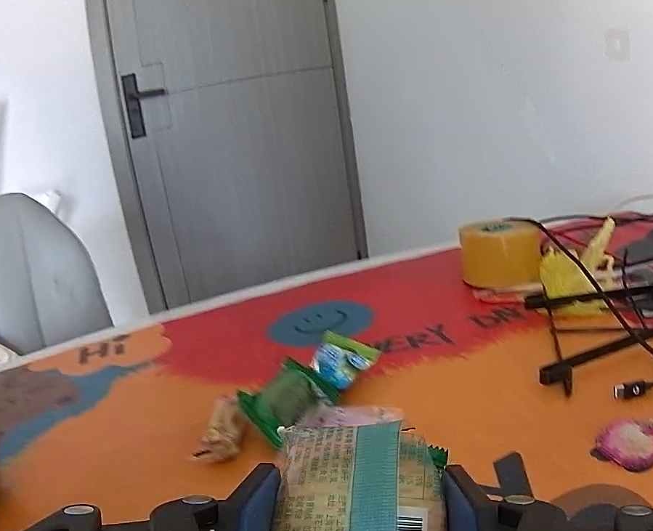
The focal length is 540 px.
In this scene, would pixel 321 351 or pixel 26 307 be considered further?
pixel 26 307

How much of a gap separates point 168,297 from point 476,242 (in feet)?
5.405

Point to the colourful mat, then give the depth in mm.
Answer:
[487, 404], 323 mm

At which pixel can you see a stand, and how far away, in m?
[595, 353], 0.341 m

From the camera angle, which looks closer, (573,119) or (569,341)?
(569,341)

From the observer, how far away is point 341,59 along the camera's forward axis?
1919 millimetres

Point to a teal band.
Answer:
(367, 506)

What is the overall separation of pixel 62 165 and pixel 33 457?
1.640 m

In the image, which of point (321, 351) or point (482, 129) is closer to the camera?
point (321, 351)

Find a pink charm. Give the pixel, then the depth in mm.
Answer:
[632,445], 255 mm

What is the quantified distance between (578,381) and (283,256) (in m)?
1.779

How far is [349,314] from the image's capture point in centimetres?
49.0

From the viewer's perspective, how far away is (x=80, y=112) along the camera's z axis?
1.704m

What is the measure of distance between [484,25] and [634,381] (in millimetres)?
967

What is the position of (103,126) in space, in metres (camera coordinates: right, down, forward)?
(-0.772, -0.504, 1.743)

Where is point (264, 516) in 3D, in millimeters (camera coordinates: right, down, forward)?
(-14, 53, 107)

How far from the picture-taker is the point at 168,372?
43.8 centimetres

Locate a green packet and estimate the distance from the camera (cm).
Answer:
[285, 397], 31.7 cm

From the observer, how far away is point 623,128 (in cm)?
75.3

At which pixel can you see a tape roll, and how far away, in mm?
(499, 253), 484 mm

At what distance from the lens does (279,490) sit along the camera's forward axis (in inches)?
4.71

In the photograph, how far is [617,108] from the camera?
0.759 metres

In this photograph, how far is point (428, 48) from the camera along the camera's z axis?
1305 mm
